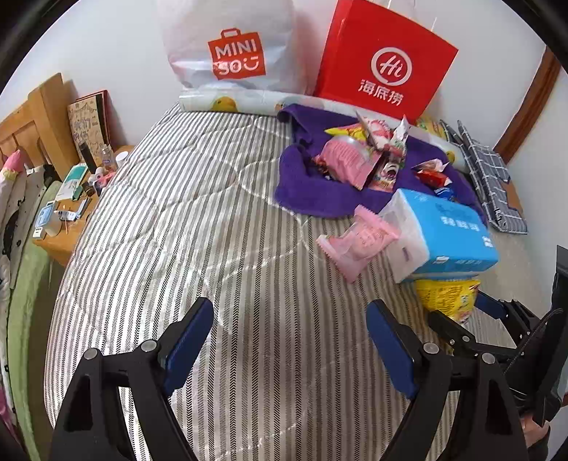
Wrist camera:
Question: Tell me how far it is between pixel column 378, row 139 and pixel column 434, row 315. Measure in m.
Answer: approx. 0.20 meters

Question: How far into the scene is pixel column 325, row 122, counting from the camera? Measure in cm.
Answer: approx. 35 centimeters

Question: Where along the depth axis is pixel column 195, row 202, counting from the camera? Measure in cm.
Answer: approx. 22 centimeters

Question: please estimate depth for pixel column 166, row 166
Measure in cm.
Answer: approx. 25 centimeters

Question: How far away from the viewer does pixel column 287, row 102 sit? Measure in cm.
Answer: approx. 33 centimeters

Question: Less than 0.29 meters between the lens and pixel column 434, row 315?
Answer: yes

